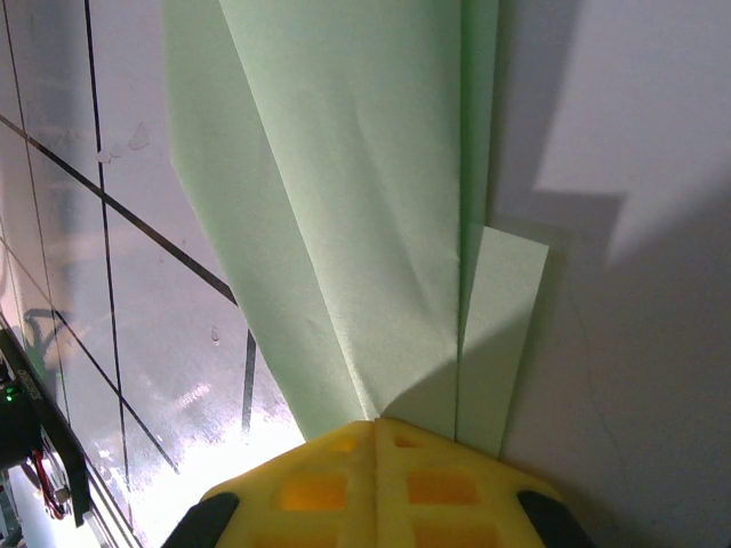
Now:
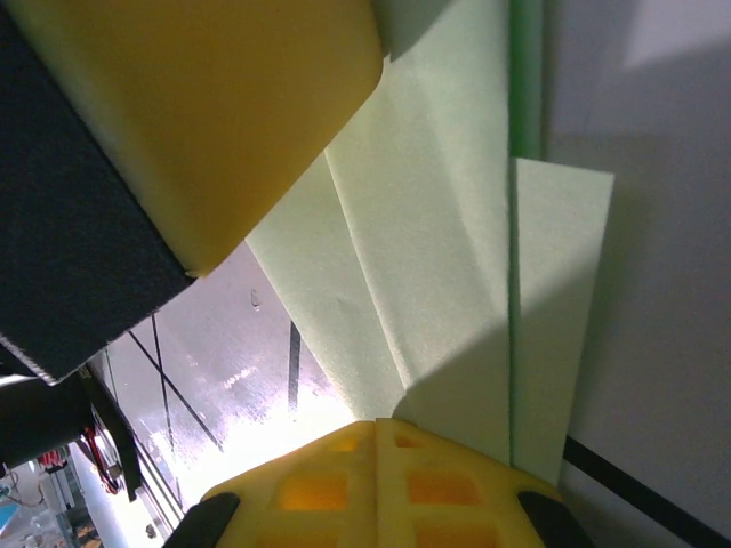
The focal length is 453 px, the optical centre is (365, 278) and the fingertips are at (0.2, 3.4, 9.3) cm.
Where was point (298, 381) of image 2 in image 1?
[251, 409]
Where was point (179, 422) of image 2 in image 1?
[135, 445]
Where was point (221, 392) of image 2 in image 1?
[178, 416]
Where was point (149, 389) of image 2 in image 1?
[105, 412]
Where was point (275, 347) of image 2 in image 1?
[232, 378]
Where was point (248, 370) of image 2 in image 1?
[206, 397]
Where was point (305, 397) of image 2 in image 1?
[257, 423]
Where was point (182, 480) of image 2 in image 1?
[134, 502]
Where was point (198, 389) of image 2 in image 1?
[156, 413]
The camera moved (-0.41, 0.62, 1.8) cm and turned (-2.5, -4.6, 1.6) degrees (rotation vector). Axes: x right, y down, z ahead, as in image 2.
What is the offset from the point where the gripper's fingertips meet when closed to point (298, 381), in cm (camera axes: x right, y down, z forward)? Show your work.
Same point in image 1: (251, 409)
Lens distortion: small
Without the rotation = (251, 409) rotated by (2.5, 4.6, -1.6) degrees = (293, 388)
Parallax in y = 388 - 381 = 7 px, too small to triangulate
Depth by eye ≈ 11.6 cm
Right of the camera = (x - centre x) · depth / focal length = (298 - 365) · 11.6 / 453 = -1.7 cm
Down from the camera = (y - centre y) · depth / focal length = (381 - 278) · 11.6 / 453 = 2.6 cm
Offset = (right, down, depth) - fingertips = (-1.7, 2.6, 11.6) - (0.2, 3.4, 9.3) = (-1.9, -0.8, 2.3) cm
Between the fingers? no
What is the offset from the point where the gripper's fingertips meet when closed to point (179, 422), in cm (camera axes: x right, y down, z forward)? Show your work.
Same point in image 1: (135, 445)
Lens distortion: small
Without the rotation = (135, 445) rotated by (2.5, 4.6, -1.6) degrees = (186, 423)
Parallax in x = 186 - 179 = 7 px, too small to triangulate
Depth by eye ≈ 21.1 cm
Right of the camera = (x - centre x) · depth / focal length = (179 - 365) · 21.1 / 453 = -8.7 cm
Down from the camera = (y - centre y) · depth / focal length = (422 - 278) · 21.1 / 453 = 6.7 cm
Offset = (right, down, depth) - fingertips = (-8.7, 6.7, 21.1) - (0.2, 3.4, 9.3) = (-8.9, 3.3, 11.8) cm
Between the fingers? no
